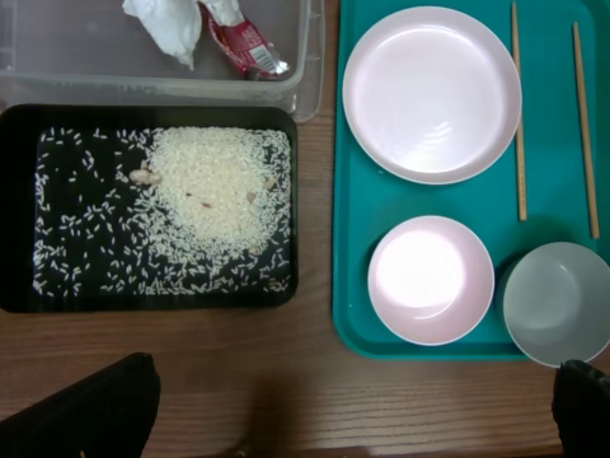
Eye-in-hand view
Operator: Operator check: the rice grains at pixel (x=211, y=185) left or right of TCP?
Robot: left
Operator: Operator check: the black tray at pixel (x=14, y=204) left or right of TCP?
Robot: left
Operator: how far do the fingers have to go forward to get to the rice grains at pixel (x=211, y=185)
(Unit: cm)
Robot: 31.7 cm
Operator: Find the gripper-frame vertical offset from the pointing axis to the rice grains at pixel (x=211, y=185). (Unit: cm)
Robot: 6.8 cm down
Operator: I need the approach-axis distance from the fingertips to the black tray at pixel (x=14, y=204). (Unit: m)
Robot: 0.282 m
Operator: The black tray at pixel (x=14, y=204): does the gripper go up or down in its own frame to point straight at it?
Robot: down
